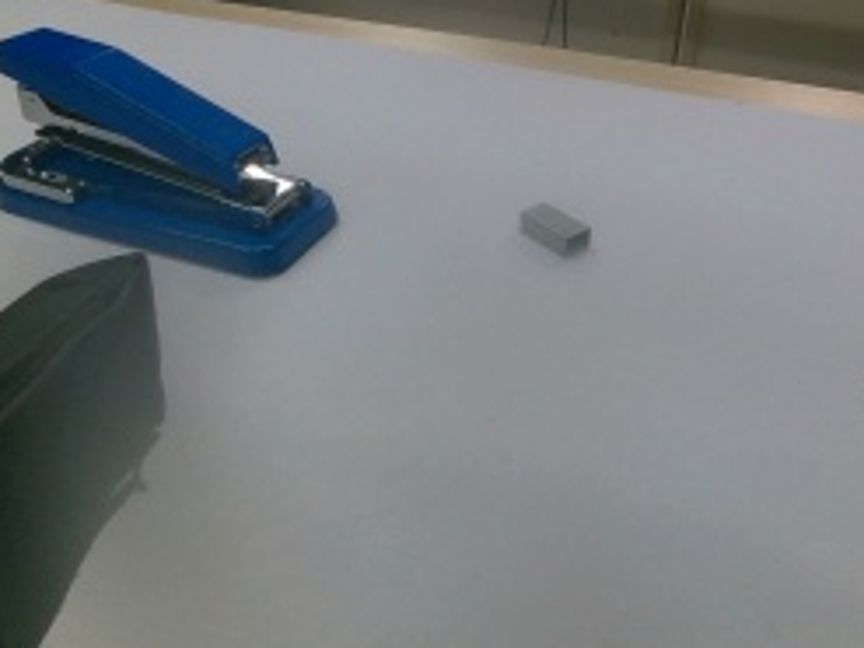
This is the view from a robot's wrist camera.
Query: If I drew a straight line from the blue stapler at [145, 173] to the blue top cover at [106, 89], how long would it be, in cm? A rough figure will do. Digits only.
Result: 3
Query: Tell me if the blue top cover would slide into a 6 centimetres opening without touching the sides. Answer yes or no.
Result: Yes
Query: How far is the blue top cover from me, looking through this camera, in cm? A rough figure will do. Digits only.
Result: 27
